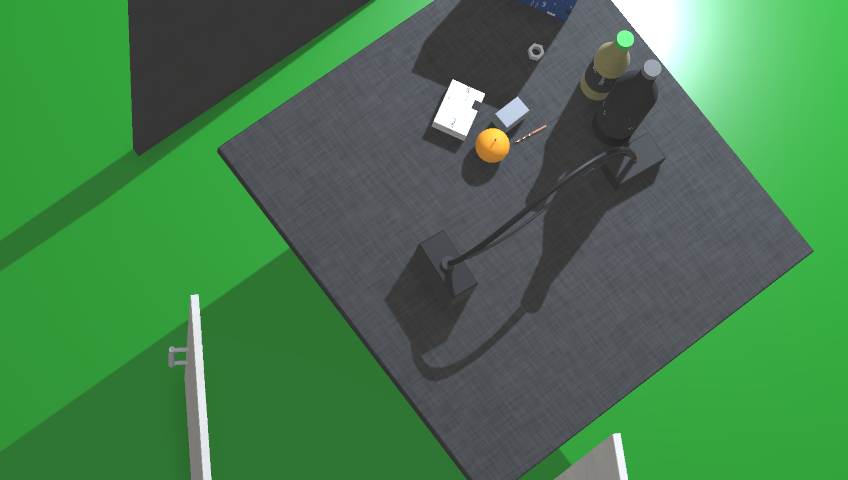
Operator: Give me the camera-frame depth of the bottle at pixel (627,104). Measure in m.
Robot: 3.38 m
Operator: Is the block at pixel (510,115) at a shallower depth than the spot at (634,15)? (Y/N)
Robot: Y
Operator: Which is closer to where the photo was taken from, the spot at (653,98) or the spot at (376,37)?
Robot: the spot at (653,98)
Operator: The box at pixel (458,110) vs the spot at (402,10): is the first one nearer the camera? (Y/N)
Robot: Y
